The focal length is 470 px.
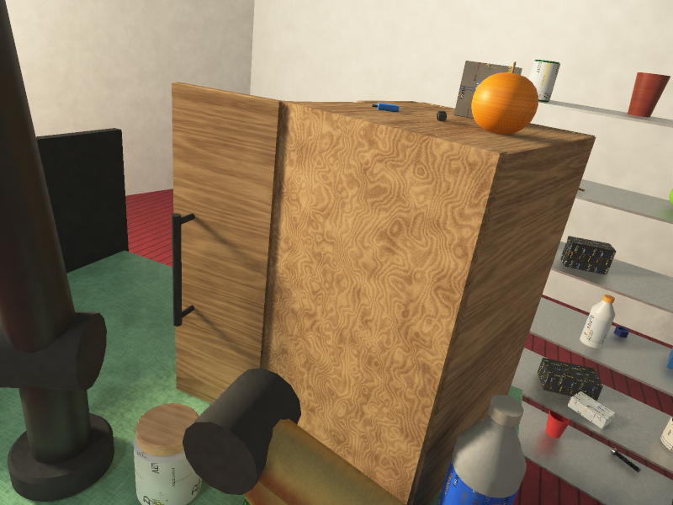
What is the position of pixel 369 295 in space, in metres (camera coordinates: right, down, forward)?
(0.034, 0.044, 0.475)

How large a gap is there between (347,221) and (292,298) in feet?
0.444

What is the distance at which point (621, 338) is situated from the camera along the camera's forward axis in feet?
4.950

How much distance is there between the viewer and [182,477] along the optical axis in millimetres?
509

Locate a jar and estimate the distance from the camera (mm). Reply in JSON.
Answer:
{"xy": [164, 456], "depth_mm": 492}

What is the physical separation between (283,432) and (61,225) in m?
0.832

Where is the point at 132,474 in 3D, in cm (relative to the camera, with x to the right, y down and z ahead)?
(-24.7, 26.8, 56.3)

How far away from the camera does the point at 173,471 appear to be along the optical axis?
0.498 m

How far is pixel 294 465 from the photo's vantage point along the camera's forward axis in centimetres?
29.5

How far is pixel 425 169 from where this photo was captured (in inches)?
15.76

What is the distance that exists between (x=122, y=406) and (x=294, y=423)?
1.472 ft

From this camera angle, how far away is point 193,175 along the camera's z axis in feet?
1.834

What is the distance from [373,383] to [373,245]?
0.505 feet

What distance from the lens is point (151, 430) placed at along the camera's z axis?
0.502m

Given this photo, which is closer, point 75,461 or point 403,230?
point 403,230

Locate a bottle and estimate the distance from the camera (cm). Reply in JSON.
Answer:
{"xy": [487, 459], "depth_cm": 44.6}

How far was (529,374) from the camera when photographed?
1.647 metres

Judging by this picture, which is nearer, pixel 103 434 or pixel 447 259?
pixel 447 259

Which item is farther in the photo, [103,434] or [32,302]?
[103,434]
